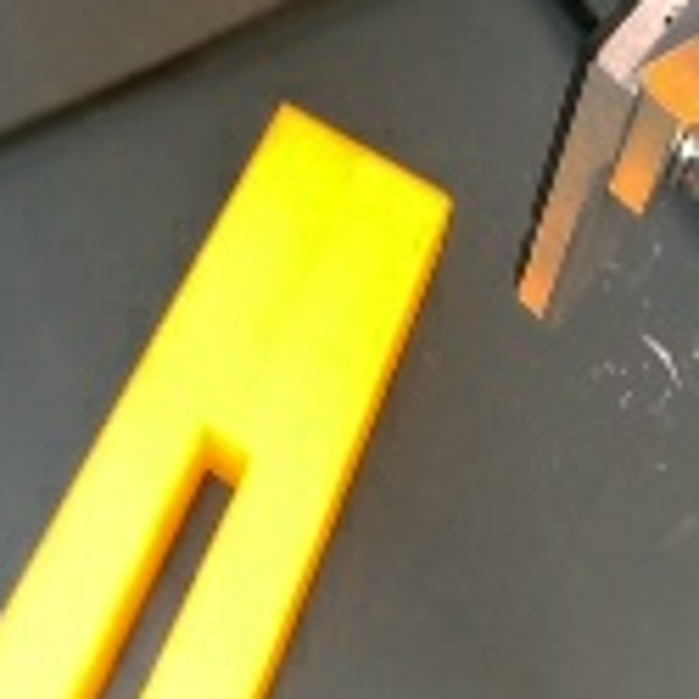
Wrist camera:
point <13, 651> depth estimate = 0.182 metres
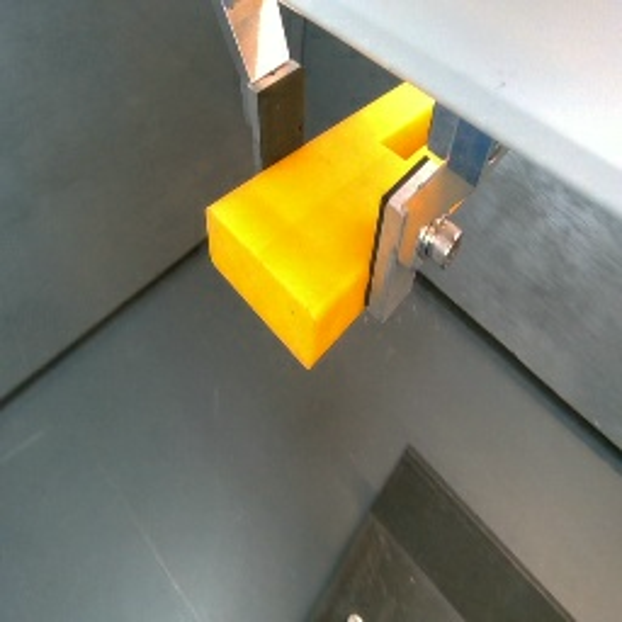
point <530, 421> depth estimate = 0.282 metres
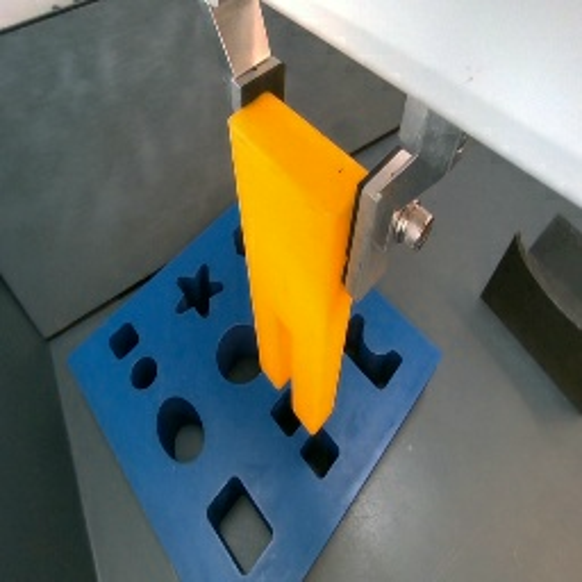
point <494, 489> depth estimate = 0.298 metres
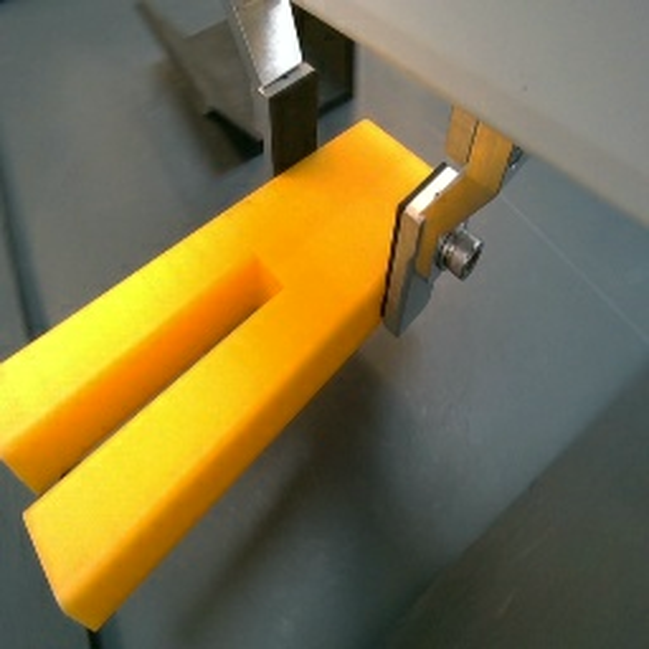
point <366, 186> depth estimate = 0.141 metres
